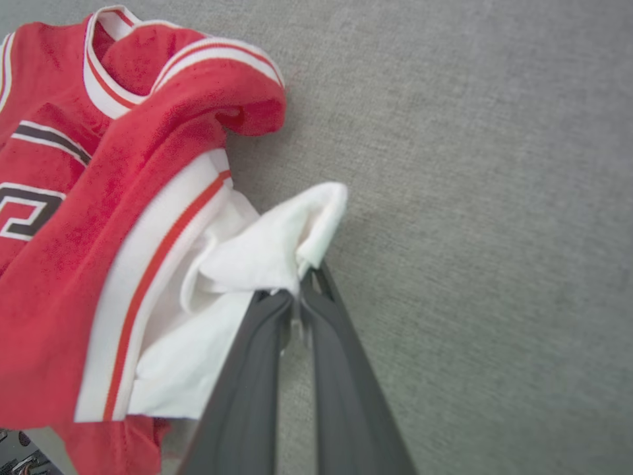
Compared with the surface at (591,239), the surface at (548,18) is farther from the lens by 0.023 m.
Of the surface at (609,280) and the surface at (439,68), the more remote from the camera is the surface at (439,68).
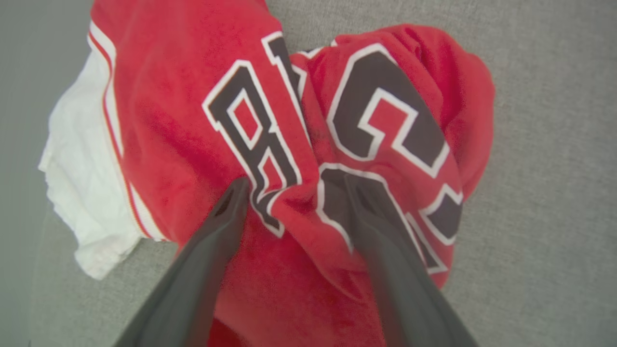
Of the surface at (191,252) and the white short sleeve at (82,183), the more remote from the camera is the white short sleeve at (82,183).
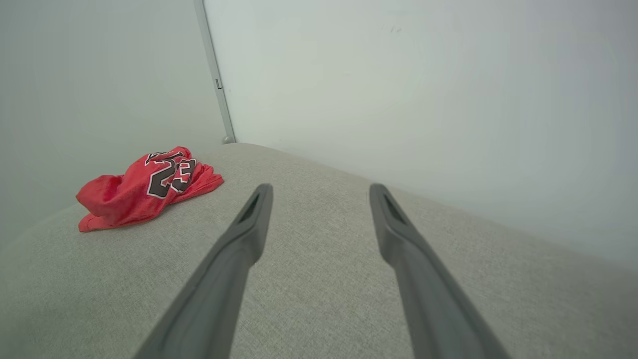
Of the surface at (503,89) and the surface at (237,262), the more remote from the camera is the surface at (503,89).
